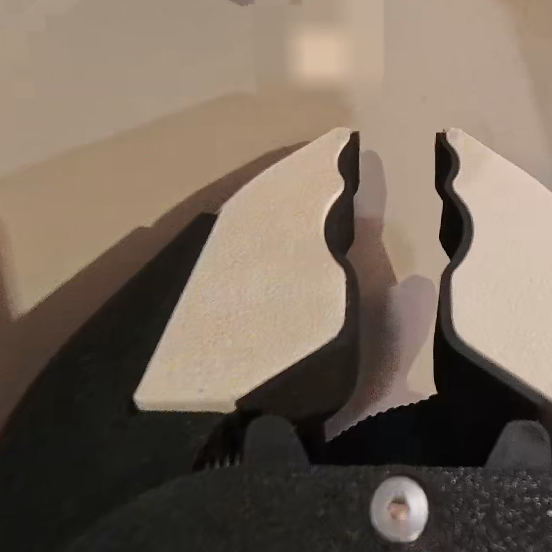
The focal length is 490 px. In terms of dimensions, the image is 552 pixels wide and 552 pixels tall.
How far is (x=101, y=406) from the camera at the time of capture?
0.245 ft

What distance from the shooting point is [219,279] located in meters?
0.087

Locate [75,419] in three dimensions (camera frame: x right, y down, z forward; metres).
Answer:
(-0.023, 0.016, 0.074)

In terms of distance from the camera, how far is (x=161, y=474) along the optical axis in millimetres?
67

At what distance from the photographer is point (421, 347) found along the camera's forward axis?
16.0cm

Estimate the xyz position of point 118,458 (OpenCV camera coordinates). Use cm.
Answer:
(-1.6, 2.0, 6.9)

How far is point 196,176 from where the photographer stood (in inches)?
5.72

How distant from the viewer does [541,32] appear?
7.92 inches

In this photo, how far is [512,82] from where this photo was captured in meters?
0.190

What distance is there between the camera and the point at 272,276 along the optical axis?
86 mm

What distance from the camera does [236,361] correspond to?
75mm

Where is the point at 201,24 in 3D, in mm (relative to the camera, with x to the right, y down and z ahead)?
(-23, -79, 150)
